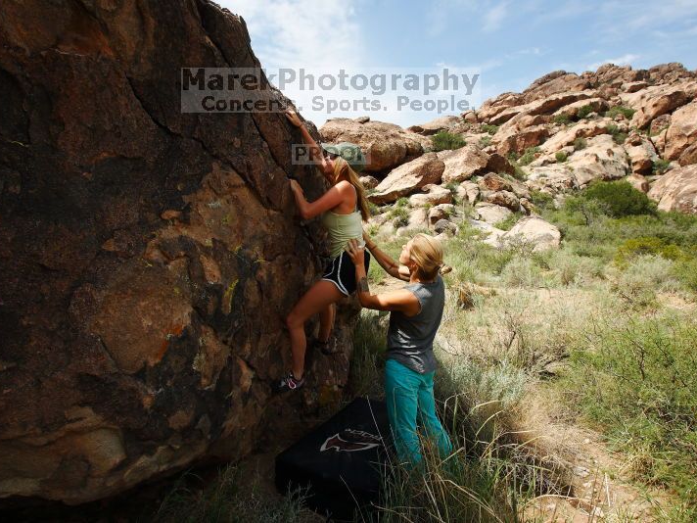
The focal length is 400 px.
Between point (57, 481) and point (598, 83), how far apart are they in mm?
48828

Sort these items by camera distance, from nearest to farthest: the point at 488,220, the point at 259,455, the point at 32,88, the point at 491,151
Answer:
the point at 32,88
the point at 259,455
the point at 488,220
the point at 491,151

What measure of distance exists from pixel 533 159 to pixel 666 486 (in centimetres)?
2482

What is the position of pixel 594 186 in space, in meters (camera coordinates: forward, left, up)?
(16.96, -10.05, 3.06)

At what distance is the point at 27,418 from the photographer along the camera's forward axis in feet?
4.91

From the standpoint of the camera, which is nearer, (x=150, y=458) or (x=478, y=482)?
(x=150, y=458)

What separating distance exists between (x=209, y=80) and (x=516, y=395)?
10.6 ft

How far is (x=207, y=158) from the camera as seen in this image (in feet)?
7.10

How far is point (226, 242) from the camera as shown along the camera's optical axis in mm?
2261

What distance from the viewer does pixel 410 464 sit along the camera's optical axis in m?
2.27

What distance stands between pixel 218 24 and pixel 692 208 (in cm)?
1644

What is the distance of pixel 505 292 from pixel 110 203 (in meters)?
6.12

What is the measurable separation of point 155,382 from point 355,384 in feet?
6.83

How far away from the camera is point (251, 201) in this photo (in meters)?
2.45

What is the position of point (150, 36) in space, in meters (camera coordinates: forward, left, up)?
(1.87, 0.94, 1.07)

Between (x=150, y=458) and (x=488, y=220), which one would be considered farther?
(x=488, y=220)

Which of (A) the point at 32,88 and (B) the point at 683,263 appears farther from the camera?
(B) the point at 683,263

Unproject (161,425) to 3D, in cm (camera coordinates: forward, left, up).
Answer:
(183, 87, -76)

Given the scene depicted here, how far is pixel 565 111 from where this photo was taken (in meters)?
29.7

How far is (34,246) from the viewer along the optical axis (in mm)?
1541

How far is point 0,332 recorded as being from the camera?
146 centimetres

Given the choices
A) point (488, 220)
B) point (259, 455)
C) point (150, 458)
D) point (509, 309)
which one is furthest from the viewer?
point (488, 220)

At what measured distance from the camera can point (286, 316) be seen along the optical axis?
109 inches
